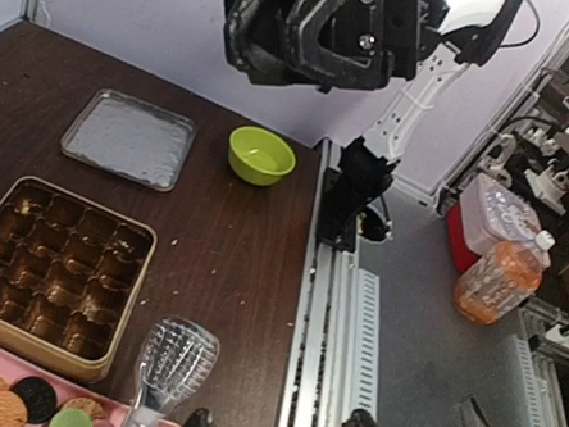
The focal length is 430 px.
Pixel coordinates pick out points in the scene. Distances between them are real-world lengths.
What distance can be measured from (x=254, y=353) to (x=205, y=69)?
596 mm

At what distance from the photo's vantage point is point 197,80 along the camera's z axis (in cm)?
86.6

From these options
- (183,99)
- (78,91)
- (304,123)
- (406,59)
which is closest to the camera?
(406,59)

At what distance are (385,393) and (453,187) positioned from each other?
0.534 metres

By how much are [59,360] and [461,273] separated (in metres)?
0.699

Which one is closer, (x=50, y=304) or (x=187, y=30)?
(x=50, y=304)

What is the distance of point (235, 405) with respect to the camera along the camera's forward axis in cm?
43.7

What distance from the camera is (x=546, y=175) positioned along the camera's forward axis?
1.265 meters

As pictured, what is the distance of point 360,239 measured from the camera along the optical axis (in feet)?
2.376

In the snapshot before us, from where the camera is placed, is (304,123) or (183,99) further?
(304,123)

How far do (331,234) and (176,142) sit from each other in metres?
0.291

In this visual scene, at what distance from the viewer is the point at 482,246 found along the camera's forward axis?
2.394 feet

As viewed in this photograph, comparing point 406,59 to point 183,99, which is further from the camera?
point 183,99

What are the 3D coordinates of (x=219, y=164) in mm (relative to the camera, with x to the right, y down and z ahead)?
(-106, -80, 700)

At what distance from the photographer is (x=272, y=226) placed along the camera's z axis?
655 mm

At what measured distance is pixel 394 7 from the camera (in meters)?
0.196

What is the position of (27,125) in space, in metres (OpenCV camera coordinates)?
(-0.388, -0.132, 0.564)

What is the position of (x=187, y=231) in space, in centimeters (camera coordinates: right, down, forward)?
(-13.1, 2.4, 57.4)

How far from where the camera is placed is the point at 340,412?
482mm

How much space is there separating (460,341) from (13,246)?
659 millimetres

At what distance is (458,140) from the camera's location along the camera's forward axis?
85.3cm

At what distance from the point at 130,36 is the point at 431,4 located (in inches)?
28.00

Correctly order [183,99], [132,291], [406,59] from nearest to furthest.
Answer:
1. [406,59]
2. [132,291]
3. [183,99]
